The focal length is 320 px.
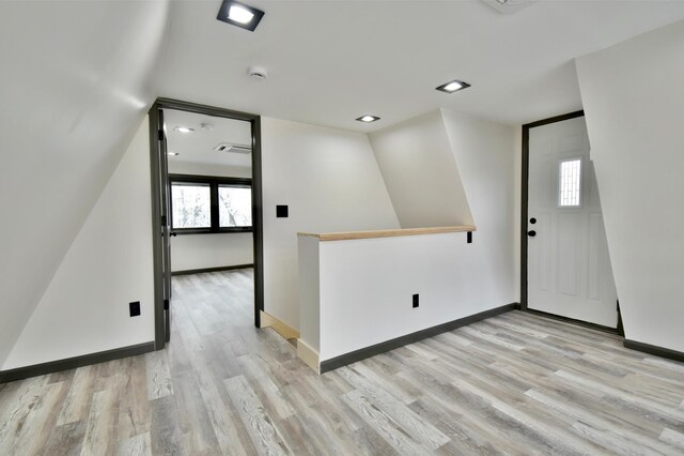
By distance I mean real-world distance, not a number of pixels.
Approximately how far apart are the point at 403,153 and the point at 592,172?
69.9 inches

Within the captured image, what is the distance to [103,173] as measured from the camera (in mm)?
2070

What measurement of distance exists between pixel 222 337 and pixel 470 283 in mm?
2450

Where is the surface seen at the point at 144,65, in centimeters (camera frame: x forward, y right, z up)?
(161, -100, 82)

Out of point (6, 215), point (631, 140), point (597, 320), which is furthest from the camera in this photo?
point (597, 320)

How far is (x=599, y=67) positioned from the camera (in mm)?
2008

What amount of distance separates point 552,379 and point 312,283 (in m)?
1.73

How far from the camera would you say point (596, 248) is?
2.99 metres

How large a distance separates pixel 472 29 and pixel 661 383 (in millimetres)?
2460

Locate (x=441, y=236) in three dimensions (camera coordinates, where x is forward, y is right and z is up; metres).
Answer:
(2.96, 0.93, -0.07)

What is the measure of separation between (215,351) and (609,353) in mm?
3121

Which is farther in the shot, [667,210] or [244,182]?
[244,182]

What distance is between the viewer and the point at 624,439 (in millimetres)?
1540

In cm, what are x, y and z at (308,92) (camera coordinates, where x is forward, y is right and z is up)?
(247, -26, 106)

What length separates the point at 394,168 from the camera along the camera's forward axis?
371 centimetres

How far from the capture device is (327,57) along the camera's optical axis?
1.93 m

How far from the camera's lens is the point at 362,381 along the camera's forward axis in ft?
6.91

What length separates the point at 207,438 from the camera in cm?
158

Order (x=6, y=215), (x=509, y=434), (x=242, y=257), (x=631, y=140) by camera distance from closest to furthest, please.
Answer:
(x=6, y=215), (x=509, y=434), (x=631, y=140), (x=242, y=257)

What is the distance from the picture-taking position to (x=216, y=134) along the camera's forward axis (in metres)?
3.98

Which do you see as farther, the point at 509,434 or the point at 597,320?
the point at 597,320

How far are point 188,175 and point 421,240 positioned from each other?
16.3ft

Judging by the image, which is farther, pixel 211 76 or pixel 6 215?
pixel 211 76
